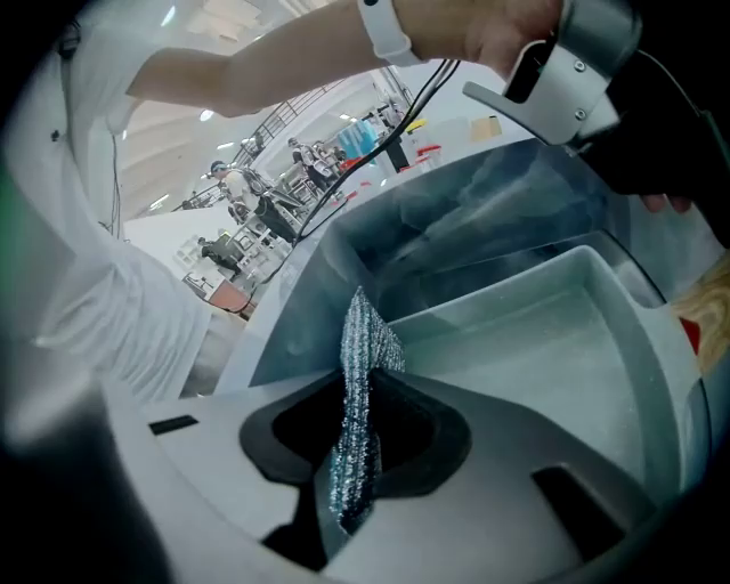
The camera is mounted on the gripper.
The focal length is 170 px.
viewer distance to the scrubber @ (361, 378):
94 millimeters.
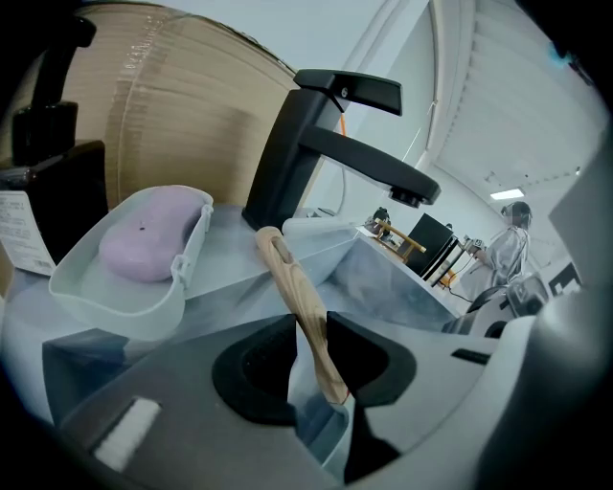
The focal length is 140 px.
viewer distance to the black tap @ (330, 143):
94 millimeters.
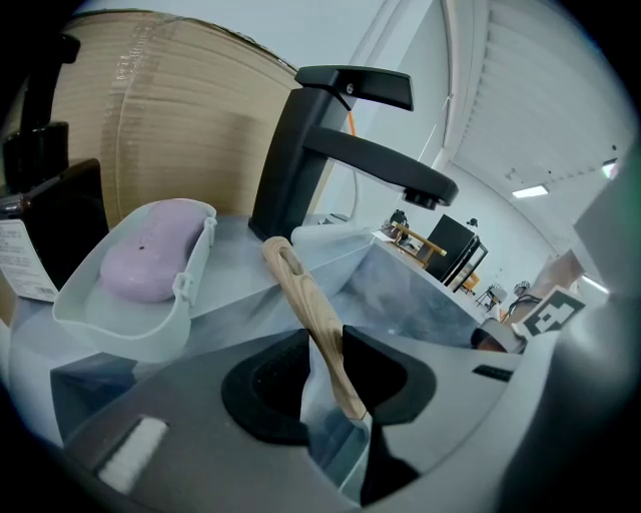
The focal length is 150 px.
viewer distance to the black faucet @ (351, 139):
84 millimeters.
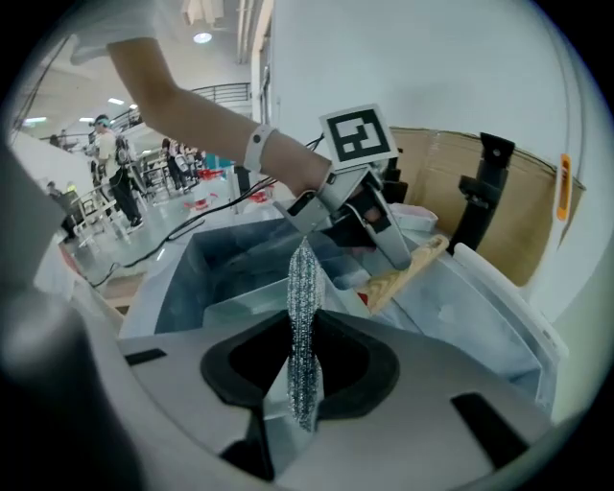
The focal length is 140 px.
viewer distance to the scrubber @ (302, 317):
93 millimeters.
